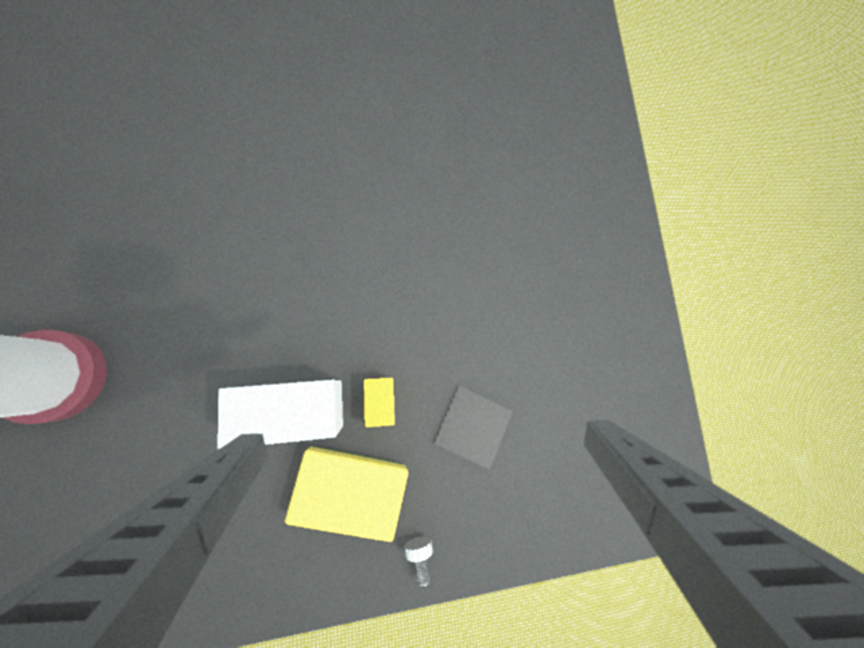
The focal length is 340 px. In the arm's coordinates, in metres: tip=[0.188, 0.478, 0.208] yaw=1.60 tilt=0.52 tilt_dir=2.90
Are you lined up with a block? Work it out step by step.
Block: at (378, 402)
Where the gripper would land: (385, 395)
Offset right in the image: about -0.007 m
Offset up in the image: about -0.007 m
Image right, in the arm's axes = (cos(yaw), sin(yaw)) = (cos(1.60), sin(1.60)) = (-0.029, 1.000)
Image up, in the arm's axes = (-sin(yaw), cos(yaw)) = (-1.000, -0.029)
Move = offset right * image right + offset up * image up = -0.007 * (-0.029, 1.000) + (-0.007) * (-1.000, -0.029) = (0.007, -0.007) m
Target = tip + move = (0.188, 0.478) + (0.007, -0.007) = (0.195, 0.471) m
Length of the move = sqrt(0.007^2 + (-0.007)^2) = 0.010 m
Lined up (within 0.02 m)? 0.010 < 0.02, so yes
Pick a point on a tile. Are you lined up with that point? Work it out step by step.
Tile: at (473, 427)
Where the gripper would land: (385, 395)
Offset right in the image: about 0.104 m
Offset up in the image: about -0.042 m
Image right, in the arm's axes = (cos(yaw), sin(yaw)) = (cos(1.60), sin(1.60)) = (-0.029, 1.000)
Image up, in the arm's axes = (-sin(yaw), cos(yaw)) = (-1.000, -0.029)
Move = offset right * image right + offset up * image up = 0.104 * (-0.029, 1.000) + (-0.042) * (-1.000, -0.029) = (0.039, 0.105) m
Target = tip + move = (0.188, 0.478) + (0.039, 0.105) = (0.227, 0.583) m
Length of the move = sqrt(0.039^2 + 0.105^2) = 0.112 m
Lined up (within 0.02 m)? 0.112 >= 0.02, so no
